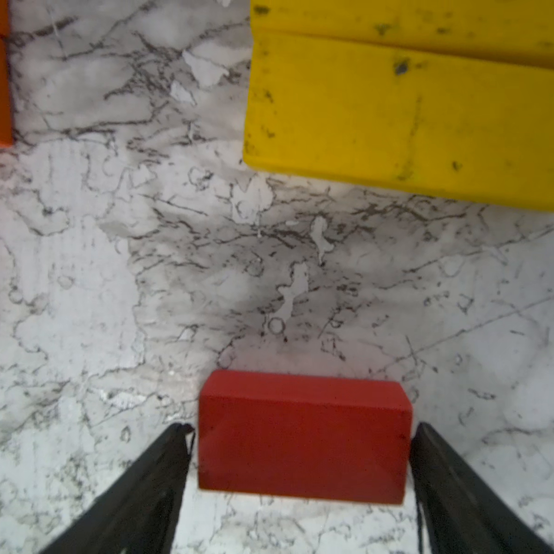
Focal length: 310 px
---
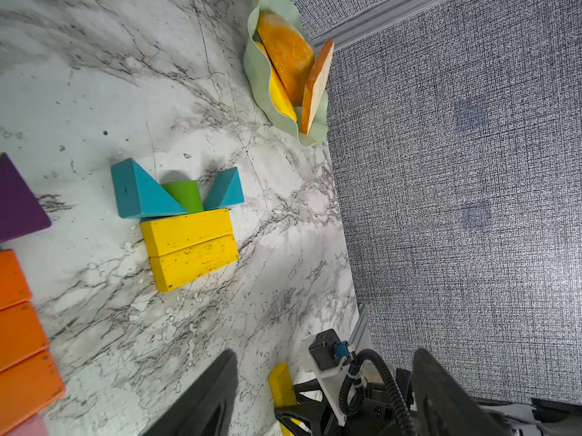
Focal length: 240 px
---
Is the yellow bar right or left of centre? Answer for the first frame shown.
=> Right
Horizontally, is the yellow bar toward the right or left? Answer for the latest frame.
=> Left
